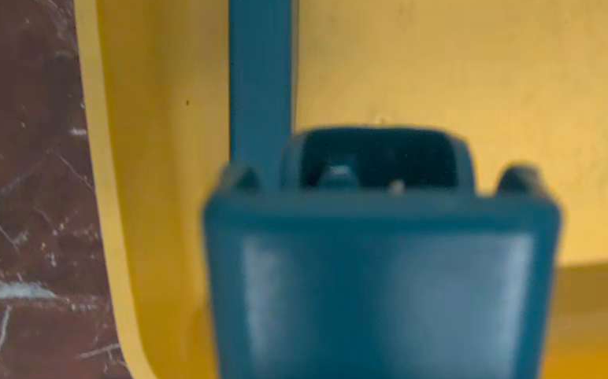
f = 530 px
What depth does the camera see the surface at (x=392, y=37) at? 26cm.
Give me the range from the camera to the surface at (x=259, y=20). 24cm.
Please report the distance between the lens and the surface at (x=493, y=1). 26cm.
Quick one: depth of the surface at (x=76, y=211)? 28cm.
